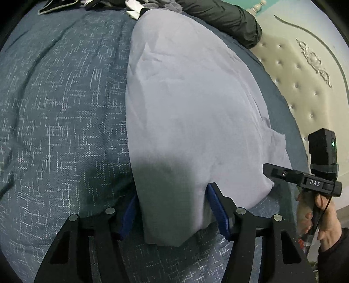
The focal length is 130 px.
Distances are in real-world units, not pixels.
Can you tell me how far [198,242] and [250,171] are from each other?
108 millimetres

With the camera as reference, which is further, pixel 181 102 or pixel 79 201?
pixel 181 102

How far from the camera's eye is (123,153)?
11.7 cm

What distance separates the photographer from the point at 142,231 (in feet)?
0.332

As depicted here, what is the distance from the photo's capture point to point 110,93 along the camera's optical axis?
12.1 cm

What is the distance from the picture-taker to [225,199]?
0.093 metres

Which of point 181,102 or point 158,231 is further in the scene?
point 181,102

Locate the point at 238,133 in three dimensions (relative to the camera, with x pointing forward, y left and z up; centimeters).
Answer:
(16.0, -8.0, 2.4)

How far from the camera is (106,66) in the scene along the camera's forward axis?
0.125 m

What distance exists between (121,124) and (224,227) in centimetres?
12.0

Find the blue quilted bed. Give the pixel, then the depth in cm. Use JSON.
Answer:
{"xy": [65, 122], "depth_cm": 9.2}

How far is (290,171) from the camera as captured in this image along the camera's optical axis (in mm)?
153

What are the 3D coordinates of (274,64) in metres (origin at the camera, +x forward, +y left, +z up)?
(0.553, -0.625, 0.562)

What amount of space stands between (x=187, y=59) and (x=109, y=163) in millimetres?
167

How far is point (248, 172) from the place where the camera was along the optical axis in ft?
0.517

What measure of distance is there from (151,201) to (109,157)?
5.2 centimetres

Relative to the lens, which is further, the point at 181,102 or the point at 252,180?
the point at 252,180

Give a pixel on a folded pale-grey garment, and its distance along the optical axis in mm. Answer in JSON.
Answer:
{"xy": [192, 113], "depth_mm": 134}

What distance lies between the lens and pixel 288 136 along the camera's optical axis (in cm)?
38.7
